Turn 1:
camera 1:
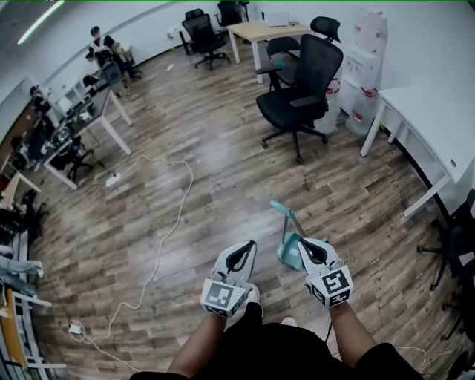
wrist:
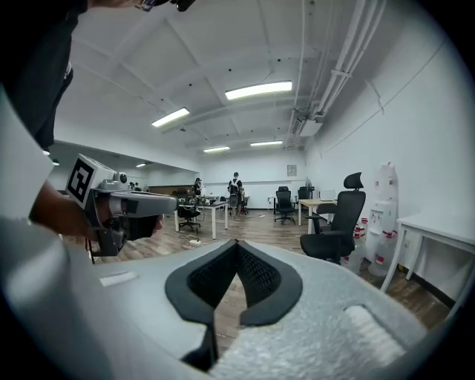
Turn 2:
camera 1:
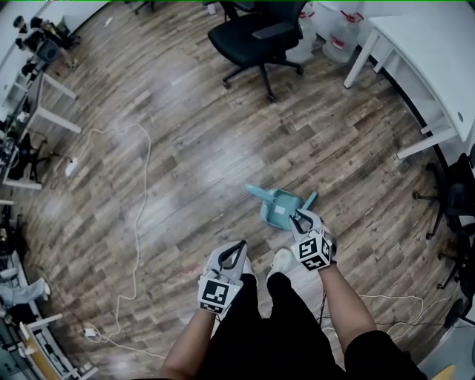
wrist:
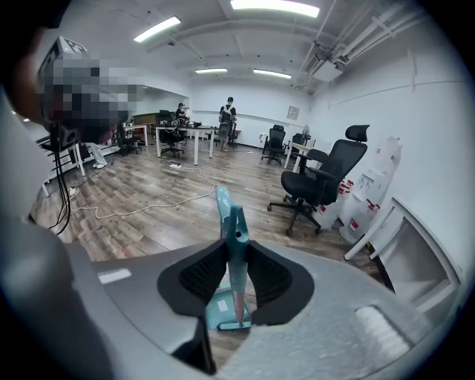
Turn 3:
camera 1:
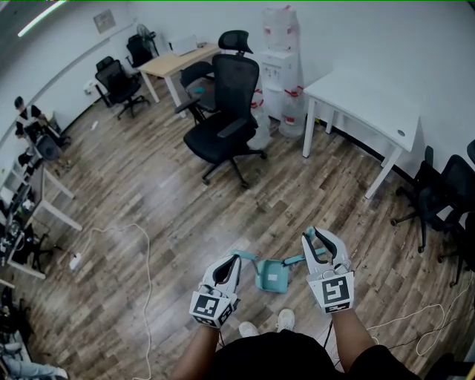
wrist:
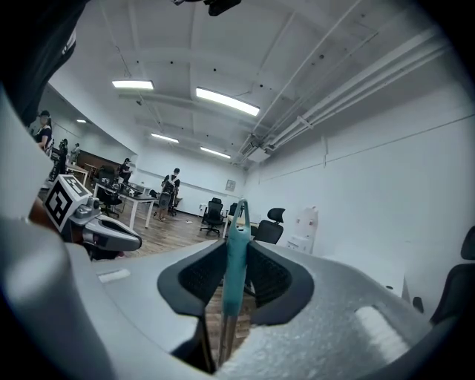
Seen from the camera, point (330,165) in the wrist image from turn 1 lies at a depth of 8 ft.
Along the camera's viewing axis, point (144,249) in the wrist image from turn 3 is 4 ft out.
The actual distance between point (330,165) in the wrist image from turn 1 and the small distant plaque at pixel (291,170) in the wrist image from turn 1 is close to 8 ft.
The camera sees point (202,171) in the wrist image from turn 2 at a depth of 7 ft.
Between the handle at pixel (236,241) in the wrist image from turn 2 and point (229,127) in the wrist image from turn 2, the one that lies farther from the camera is point (229,127) in the wrist image from turn 2.
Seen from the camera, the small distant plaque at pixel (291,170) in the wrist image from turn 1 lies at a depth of 16 ft.
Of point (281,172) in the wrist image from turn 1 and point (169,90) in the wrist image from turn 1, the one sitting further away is point (281,172) in the wrist image from turn 1.
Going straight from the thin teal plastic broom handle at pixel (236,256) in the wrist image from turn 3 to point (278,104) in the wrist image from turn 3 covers 10 ft.
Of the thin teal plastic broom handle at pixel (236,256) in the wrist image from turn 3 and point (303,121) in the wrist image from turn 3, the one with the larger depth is point (303,121) in the wrist image from turn 3.
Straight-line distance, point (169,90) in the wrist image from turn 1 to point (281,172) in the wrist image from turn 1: 17 ft.
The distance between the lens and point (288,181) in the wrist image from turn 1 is 16 ft.
